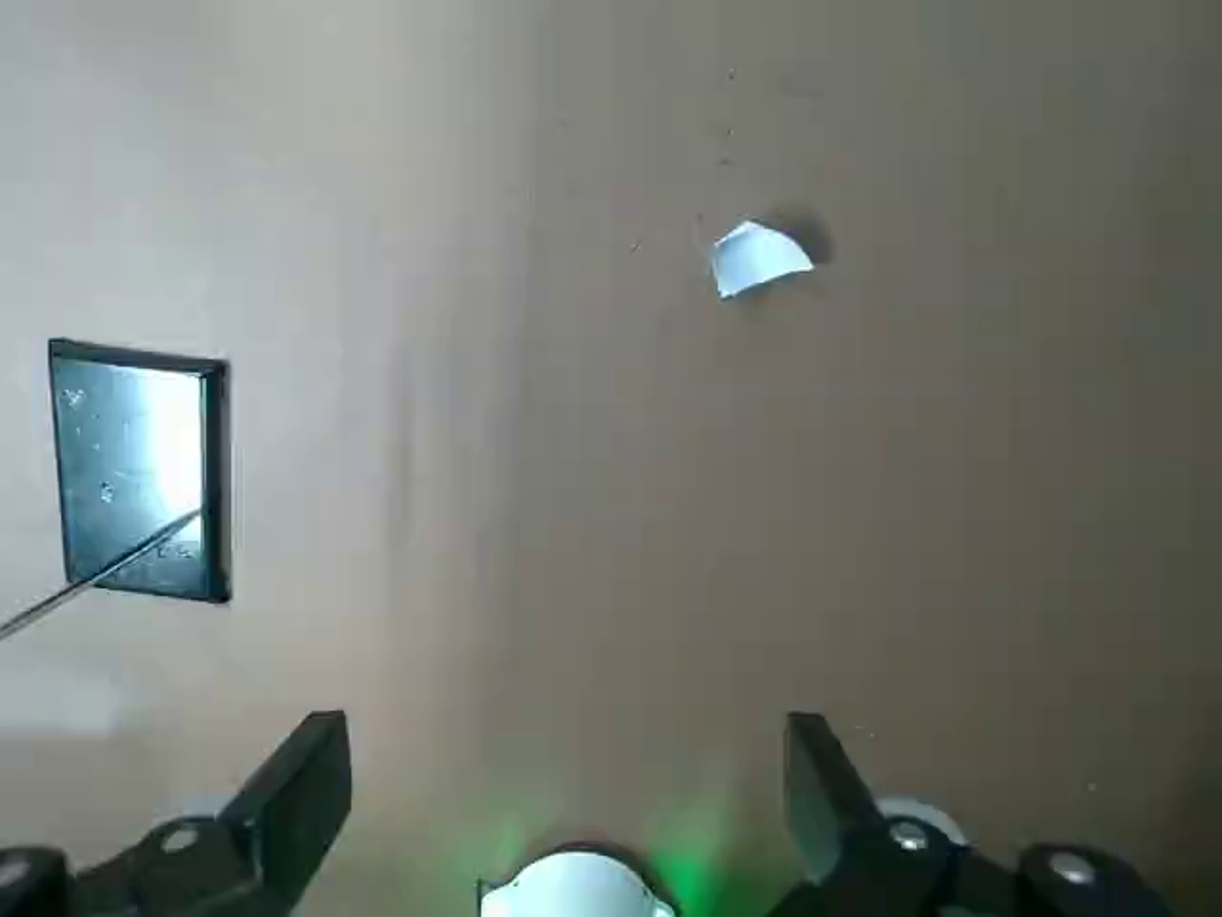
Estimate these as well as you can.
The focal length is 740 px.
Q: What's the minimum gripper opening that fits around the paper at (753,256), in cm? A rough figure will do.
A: 6
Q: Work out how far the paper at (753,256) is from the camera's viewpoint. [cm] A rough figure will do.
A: 54
